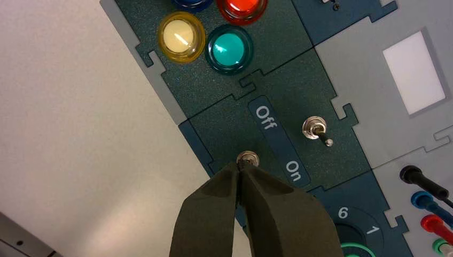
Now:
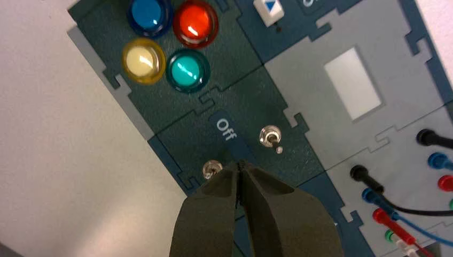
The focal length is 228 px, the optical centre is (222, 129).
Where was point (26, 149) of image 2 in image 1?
[45, 130]
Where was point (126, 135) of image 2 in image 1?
[148, 121]
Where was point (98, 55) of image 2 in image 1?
[131, 29]
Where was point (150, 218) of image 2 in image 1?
[168, 208]
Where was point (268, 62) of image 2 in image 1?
[320, 45]
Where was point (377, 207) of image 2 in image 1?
[428, 213]
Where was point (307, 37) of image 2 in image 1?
[368, 17]
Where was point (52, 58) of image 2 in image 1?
[76, 35]
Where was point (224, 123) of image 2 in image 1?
[264, 111]
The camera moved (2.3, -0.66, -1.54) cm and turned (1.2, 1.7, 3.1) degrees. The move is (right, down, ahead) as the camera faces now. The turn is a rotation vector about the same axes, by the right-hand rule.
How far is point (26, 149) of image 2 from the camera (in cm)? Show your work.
Same point in image 1: (45, 130)
Lens distortion: small
Without the rotation = (45, 130) rotated by (-1.2, -1.7, -3.1) degrees = (34, 145)
Shift in x = 34 − 26 = 8 px, too small to triangulate
Estimated depth ≈ 28.2 cm
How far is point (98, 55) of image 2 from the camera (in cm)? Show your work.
Same point in image 1: (131, 29)
Lens distortion: small
Without the rotation = (131, 29) rotated by (-1.2, -1.7, -3.1) degrees = (119, 39)
Shift in x = 119 − 98 = 21 px
Pixels from centre = 119 − 222 = -103 px
Depth = (focal length × move right − pixels from centre × move ahead) / shift = (228 × 2.3 − (-103) × (-1.54)) / 21 = (524.4 − 158.62) / 21 = 365.78 / 21 = 17.4 cm
